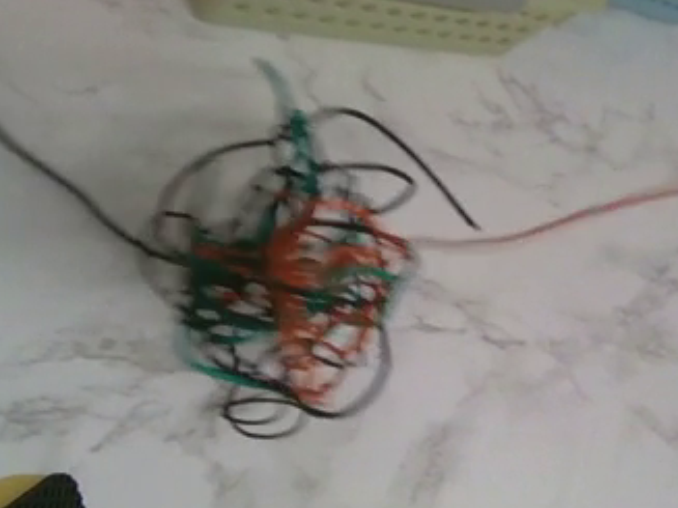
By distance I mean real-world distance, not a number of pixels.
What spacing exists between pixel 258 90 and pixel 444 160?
0.11m

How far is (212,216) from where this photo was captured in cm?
36.5

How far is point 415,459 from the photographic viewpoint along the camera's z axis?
0.38 metres

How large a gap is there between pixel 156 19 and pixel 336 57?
0.09m

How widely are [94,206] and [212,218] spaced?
49mm

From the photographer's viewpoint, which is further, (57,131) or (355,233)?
(355,233)

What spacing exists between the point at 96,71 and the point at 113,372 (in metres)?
0.13

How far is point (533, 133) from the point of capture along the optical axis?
1.592 ft

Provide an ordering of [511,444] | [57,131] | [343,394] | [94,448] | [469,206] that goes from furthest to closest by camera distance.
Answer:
[469,206] > [511,444] > [343,394] > [57,131] > [94,448]

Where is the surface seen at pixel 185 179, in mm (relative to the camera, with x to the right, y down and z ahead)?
(-65, -32, 365)

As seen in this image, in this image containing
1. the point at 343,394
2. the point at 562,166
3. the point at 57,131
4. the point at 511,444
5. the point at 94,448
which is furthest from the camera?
the point at 562,166

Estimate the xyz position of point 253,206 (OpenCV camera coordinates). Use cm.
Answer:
(-3.7, -2.1, 37.6)

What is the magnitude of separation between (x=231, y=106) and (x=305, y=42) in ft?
0.20

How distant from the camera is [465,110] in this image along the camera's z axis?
0.46 m

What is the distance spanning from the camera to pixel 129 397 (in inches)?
12.82

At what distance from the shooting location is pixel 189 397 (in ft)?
1.11

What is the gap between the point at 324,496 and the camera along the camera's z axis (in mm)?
352

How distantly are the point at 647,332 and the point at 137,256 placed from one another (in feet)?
1.03

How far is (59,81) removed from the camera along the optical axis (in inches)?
13.78

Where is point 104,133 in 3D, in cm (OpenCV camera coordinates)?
(-9.6, -5.0, 35.3)

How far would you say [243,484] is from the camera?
0.34 m

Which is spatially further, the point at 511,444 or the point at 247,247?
the point at 511,444
